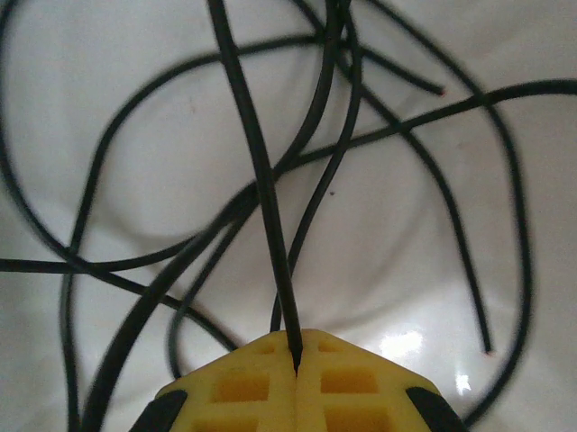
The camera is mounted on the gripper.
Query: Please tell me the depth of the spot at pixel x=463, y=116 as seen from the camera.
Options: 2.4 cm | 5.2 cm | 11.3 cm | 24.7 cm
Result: 11.3 cm
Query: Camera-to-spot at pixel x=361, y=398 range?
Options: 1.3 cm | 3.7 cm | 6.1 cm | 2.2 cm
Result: 6.1 cm
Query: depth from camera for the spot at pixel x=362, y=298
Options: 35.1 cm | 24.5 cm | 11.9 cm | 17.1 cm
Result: 11.9 cm
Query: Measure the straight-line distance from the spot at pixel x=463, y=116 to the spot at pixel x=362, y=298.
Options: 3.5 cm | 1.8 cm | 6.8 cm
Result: 6.8 cm
